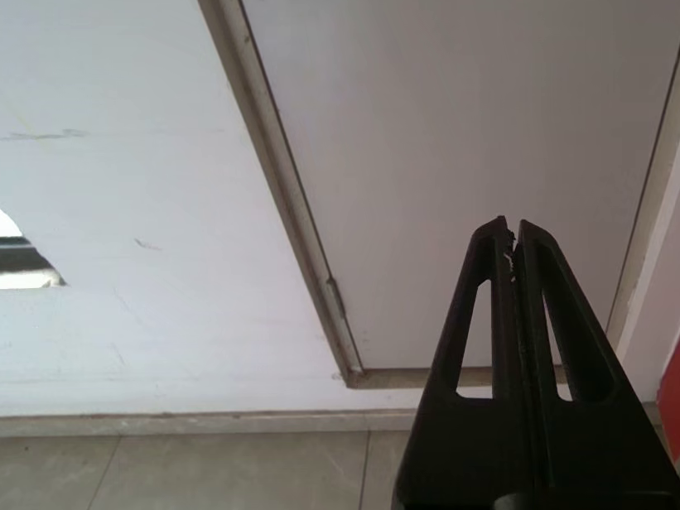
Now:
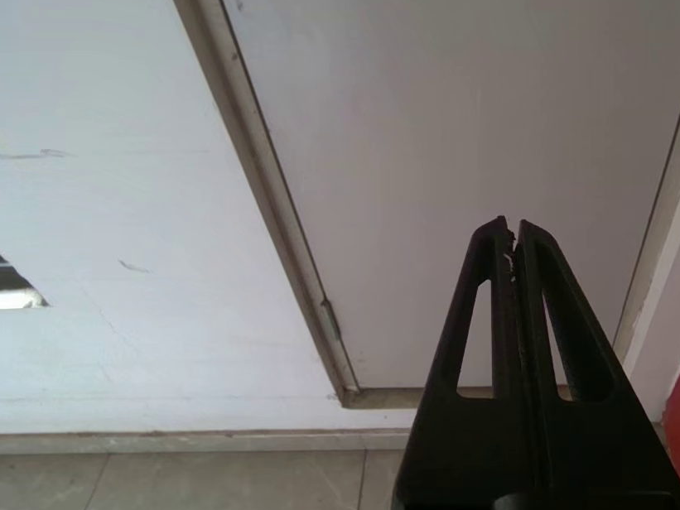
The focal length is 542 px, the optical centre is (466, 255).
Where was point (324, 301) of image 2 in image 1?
[329, 279]
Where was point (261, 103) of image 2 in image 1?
[271, 84]
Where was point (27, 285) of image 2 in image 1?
[47, 265]
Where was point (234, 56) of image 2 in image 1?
[247, 39]
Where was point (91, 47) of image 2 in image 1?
[113, 30]
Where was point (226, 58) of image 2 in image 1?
[239, 40]
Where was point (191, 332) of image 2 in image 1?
[202, 311]
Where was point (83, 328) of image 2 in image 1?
[97, 307]
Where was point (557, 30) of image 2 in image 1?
[549, 12]
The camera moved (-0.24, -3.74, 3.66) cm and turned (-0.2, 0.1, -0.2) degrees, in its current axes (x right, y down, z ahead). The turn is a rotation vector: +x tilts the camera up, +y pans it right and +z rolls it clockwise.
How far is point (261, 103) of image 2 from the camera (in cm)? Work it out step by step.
Match in image 1: (271, 84)
Lens distortion: small
With the camera's turn undone = (271, 84) rotated by (0.2, -0.1, 0.2) degrees = (270, 81)
Shift in y = 81 - 103 = -22 px
Pixels from centre = 81 - 255 = -174 px
Depth = (focal length · move down - pixels from centre · move ahead) / shift = (542 · (-3.74) - (-174) · 3.66) / (-22) = (-2027.08 - (-636.84)) / (-22) = -1390.24 / (-22) = 63.2 cm
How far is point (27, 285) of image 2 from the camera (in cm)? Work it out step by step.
Match in image 1: (47, 265)
Lens distortion: too large to triangulate
Estimated depth ≈ 88.1 cm
